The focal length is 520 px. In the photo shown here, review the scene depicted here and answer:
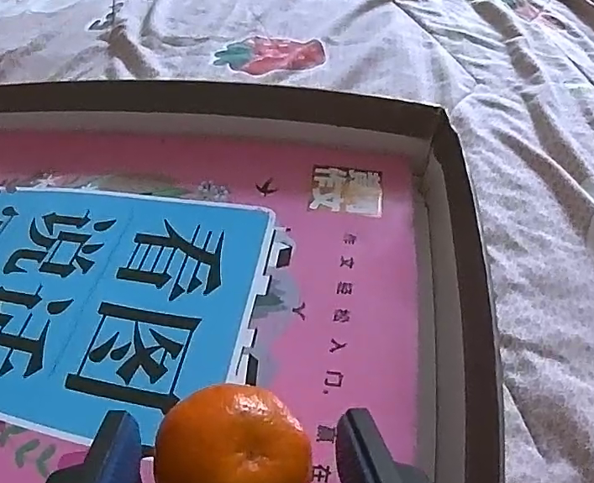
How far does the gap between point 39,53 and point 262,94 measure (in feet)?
0.687

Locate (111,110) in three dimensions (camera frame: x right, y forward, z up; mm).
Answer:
(-96, 253, 71)

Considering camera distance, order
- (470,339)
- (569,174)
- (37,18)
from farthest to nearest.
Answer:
(37,18) > (569,174) > (470,339)

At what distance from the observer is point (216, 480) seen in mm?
104

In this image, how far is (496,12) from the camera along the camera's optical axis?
39.8 centimetres

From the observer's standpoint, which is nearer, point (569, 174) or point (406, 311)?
point (406, 311)

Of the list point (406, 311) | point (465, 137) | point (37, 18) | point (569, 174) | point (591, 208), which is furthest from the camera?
point (37, 18)

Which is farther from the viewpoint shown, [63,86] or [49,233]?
[63,86]

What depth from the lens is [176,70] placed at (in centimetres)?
31.5

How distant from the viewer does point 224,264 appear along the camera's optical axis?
192 mm

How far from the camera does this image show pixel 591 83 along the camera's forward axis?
0.331m

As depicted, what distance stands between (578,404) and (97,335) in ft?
0.553

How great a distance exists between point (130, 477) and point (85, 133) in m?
0.207

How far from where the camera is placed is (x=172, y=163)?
0.237 m

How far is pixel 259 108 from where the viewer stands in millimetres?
245

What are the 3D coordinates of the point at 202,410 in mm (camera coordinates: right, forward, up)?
(-22, 114, -39)

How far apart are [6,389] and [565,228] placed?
240mm

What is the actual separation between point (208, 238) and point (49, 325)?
0.070 meters

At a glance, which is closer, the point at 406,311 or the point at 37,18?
the point at 406,311

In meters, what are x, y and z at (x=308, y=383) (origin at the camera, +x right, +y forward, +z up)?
(0.004, 0.156, -0.044)

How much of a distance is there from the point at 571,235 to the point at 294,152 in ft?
0.448

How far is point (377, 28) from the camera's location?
1.189ft

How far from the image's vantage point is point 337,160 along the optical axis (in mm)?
239
